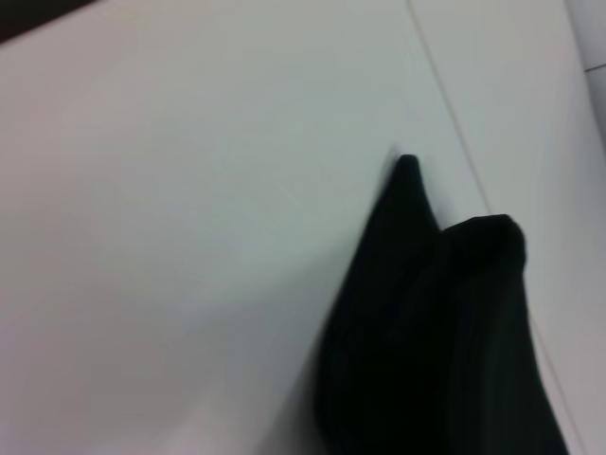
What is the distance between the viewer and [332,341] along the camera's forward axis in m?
0.243

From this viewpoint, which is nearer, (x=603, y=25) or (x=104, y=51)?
(x=104, y=51)

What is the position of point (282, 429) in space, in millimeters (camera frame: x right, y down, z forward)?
(-5, 72, 209)

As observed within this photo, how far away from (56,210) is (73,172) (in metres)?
0.013

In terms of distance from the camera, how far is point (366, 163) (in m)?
0.301

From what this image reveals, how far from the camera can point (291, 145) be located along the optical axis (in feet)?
0.804

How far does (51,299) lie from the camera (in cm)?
14.6

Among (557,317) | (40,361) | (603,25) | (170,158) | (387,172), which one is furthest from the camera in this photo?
(603,25)

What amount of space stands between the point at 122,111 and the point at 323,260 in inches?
4.38

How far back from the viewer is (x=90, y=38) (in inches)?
6.67

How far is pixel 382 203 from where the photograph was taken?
0.981ft

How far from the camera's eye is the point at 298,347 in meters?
0.225

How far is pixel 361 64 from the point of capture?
31.1cm

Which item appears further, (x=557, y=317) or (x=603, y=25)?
(x=603, y=25)

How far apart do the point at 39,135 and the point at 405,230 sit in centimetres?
19.6

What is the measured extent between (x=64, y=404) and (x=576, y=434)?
0.518 metres

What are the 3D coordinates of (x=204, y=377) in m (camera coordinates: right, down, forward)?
(-0.029, 0.046, 0.182)

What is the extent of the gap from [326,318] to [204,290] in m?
0.072

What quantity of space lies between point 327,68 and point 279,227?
0.095 meters

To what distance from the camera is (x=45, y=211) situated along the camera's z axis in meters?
0.149

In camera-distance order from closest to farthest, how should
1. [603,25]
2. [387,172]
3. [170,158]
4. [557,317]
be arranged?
[170,158], [387,172], [557,317], [603,25]

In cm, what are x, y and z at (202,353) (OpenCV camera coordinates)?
(-3.0, 3.9, 18.3)

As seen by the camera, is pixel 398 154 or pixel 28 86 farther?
pixel 398 154
